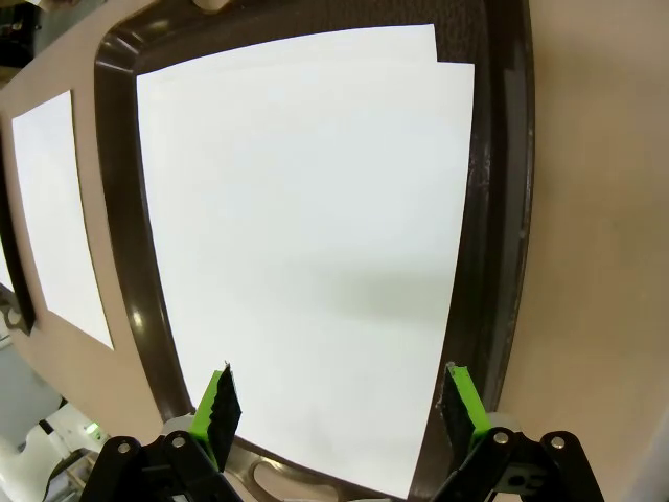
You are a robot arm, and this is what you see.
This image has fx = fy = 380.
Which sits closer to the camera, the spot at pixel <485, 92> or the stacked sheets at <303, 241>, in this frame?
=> spot at pixel <485, 92>
